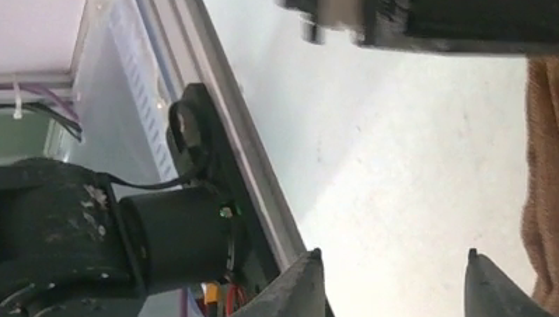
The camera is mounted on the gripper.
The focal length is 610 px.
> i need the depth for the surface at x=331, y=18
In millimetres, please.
Around 122 mm.
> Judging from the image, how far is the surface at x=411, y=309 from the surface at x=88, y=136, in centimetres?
Around 49.6 cm.
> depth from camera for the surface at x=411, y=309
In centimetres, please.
Around 27.2 cm.
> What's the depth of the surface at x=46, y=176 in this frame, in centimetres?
Around 34.1 cm.
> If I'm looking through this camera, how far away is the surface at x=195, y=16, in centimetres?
Around 43.9 cm.
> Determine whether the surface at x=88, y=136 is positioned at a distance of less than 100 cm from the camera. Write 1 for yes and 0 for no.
1
